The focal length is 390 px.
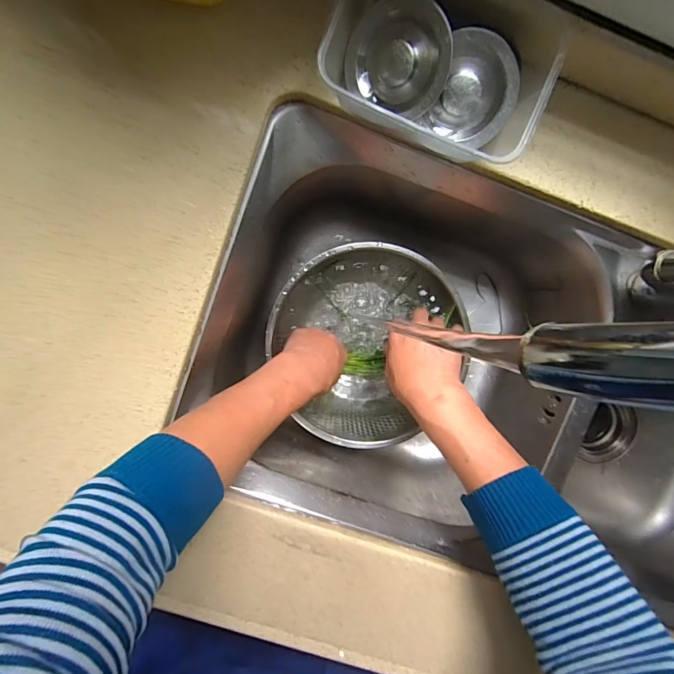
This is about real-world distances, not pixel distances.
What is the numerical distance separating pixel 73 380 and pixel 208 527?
7.28 inches

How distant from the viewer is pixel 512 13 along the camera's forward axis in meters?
0.296

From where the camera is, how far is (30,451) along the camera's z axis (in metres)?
0.355

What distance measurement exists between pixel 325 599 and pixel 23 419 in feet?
1.090

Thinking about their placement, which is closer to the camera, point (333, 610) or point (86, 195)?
point (86, 195)

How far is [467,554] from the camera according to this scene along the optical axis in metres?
0.416

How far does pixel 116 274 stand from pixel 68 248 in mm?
43

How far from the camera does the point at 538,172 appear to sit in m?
0.360

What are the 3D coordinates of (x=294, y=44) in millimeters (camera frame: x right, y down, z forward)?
(-37, -248, 334)

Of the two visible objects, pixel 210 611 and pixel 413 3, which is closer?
pixel 413 3

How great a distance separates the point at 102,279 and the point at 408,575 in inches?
15.80

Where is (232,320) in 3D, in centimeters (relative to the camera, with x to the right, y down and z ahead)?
(-10.9, -1.7, 40.5)

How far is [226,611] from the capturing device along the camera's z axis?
383 mm

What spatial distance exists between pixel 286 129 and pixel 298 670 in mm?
599

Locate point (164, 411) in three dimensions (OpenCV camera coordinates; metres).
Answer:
(-0.161, 0.069, 0.364)

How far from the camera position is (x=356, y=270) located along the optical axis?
1.720ft

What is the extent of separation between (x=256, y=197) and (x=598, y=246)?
0.343 metres

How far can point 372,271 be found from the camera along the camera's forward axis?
0.527 m

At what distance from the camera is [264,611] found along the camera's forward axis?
1.269 feet

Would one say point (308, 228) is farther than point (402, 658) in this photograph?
Yes

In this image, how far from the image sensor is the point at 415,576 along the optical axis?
391mm

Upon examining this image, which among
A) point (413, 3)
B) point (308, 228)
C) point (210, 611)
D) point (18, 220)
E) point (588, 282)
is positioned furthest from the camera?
point (308, 228)

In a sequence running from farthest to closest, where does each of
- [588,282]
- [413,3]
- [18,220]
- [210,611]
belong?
[588,282] → [210,611] → [18,220] → [413,3]
